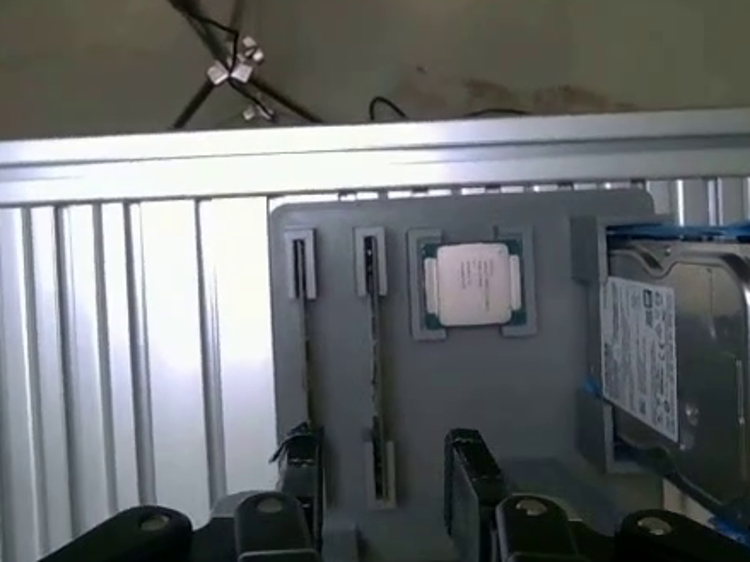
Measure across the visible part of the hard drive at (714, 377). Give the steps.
True size ≈ 9.9 cm
Edges: (713, 242), (716, 515)
Size in the image = √((716 − 713)² + (515 − 242)²) = 273 px
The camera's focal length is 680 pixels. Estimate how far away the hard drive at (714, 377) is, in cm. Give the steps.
Distance from the camera = focal length × true size ÷ size in the image = 680 × 9.9 ÷ 273 = 24.7 cm
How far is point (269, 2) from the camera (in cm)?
121.2
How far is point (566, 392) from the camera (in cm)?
35.8
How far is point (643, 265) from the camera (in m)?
0.29
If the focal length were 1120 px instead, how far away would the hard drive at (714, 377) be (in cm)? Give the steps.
Distance from the camera = focal length × true size ÷ size in the image = 1120 × 9.9 ÷ 273 = 40.6 cm
